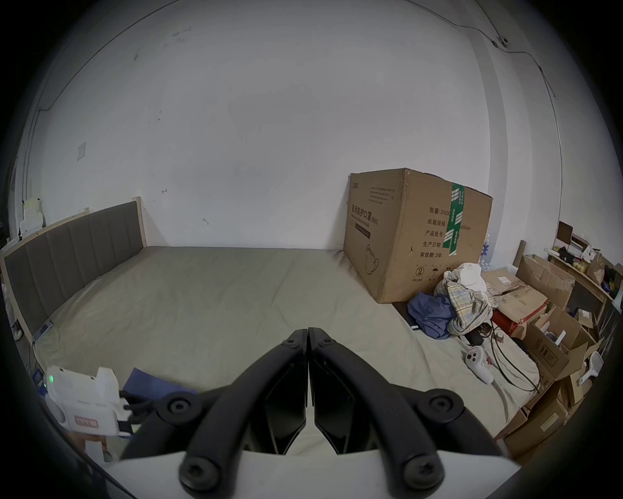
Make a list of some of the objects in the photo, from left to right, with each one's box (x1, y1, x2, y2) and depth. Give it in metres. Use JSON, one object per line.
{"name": "large brown cardboard box", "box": [344, 169, 492, 303], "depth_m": 0.566}
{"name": "blue cloth", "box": [407, 292, 457, 339], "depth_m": 0.507}

